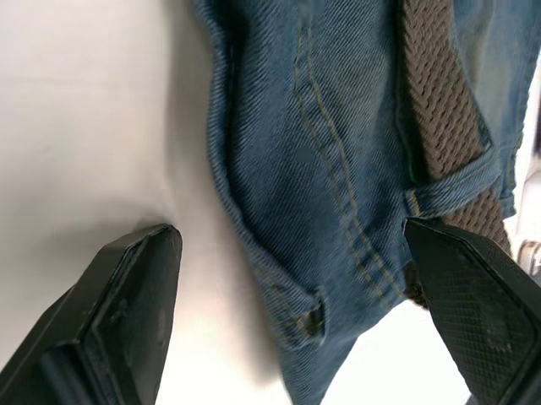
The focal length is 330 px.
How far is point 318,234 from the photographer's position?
4.45 inches

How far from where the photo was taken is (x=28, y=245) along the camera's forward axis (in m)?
0.07

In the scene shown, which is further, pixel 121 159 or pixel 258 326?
pixel 258 326

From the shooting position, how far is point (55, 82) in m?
0.07

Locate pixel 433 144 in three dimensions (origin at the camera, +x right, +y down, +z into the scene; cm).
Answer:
(6.7, -2.2, 13.5)

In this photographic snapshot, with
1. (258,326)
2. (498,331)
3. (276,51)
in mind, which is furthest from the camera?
(258,326)

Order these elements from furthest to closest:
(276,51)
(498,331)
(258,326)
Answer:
1. (258,326)
2. (276,51)
3. (498,331)

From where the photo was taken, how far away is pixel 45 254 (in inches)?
3.05

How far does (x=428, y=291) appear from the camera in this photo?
0.09m

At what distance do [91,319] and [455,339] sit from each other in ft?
0.26

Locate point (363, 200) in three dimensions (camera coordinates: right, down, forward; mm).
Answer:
(38, 0, 134)

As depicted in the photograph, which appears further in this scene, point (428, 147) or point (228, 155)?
point (428, 147)

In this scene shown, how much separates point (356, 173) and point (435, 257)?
5.1 centimetres

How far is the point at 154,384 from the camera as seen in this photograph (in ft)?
0.24

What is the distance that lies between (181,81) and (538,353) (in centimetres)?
9.4

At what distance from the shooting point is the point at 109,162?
0.267 ft

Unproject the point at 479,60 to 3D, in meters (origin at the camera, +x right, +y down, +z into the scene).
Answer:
(0.119, -0.078, 0.183)

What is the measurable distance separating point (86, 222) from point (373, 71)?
4.34 inches

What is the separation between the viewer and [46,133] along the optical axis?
0.07 metres

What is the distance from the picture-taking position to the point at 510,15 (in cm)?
20.9

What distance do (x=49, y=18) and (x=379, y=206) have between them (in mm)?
123
